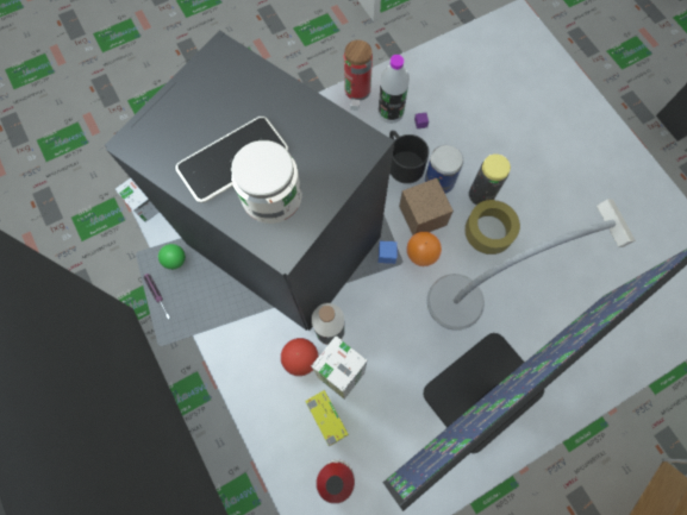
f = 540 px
I'd like the distance from the camera to the jar @ (267, 181). Answer in a sentence.
The camera is 70.9 cm from the jar @ (267, 181).
Which one is more in the foreground, the bottle @ (328, 322) or the phone @ (218, 157)? Answer in a sentence.
The phone is nearer the lens.
distance camera the mug @ (408, 156)
Tell me briefly.
Maybe 129.9 cm.
distance the bottle @ (328, 322) and the phone @ (218, 157)
Tell me briefly.
Looks like 37.4 cm.
What's the depth to point (395, 425)? Tell me briefly.
110.5 cm, roughly.
Which object, point (301, 230) or point (131, 44), has more distance to the camera? Answer in a sentence.
That would be point (131, 44).
